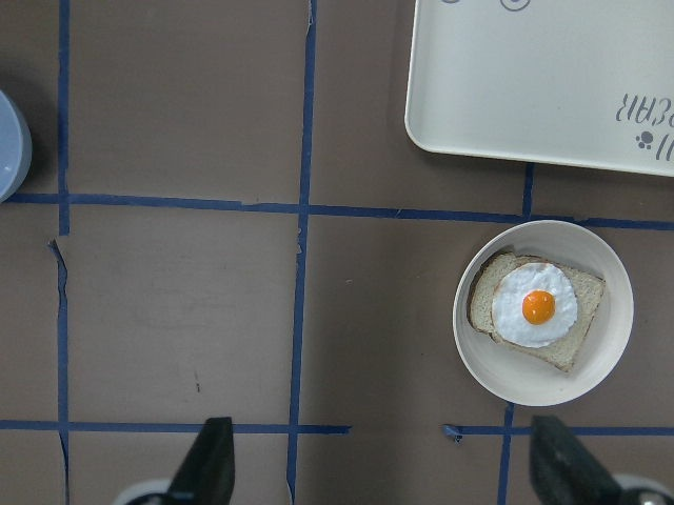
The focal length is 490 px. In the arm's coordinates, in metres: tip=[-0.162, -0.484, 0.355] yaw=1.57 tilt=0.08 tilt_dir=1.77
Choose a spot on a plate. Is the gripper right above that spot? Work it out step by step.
Plate: at (527, 384)
Going straight down, the gripper lands at: (326, 277)
Offset right in the image ≈ 0.218 m
Offset up in the image ≈ -0.122 m
Image right, in the arm's axes = (cos(yaw), sin(yaw)) = (cos(1.57), sin(1.57)) = (0.001, 1.000)
Image up, in the arm's axes = (-sin(yaw), cos(yaw)) = (-1.000, 0.001)
Move = offset right * image right + offset up * image up = 0.218 * (0.001, 1.000) + (-0.122) * (-1.000, 0.001) = (0.122, 0.218) m
Target = tip + move = (-0.162, -0.484) + (0.122, 0.218) = (-0.040, -0.266) m
Distance to move = sqrt(0.122^2 + 0.218^2) = 0.250 m
Lined up (within 0.02 m)? 0.250 >= 0.02, so no
